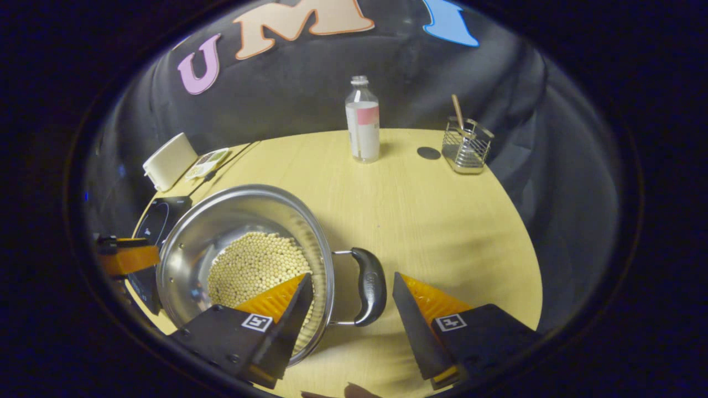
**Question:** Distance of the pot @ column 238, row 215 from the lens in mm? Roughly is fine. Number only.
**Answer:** 224

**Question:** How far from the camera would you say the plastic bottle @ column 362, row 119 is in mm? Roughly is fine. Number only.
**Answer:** 277

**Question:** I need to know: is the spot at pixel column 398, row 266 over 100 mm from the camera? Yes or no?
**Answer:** Yes.

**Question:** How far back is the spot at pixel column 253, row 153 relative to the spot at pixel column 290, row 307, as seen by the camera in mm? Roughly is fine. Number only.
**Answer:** 375

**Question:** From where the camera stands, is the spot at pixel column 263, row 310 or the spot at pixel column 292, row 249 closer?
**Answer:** spot at pixel column 263, row 310

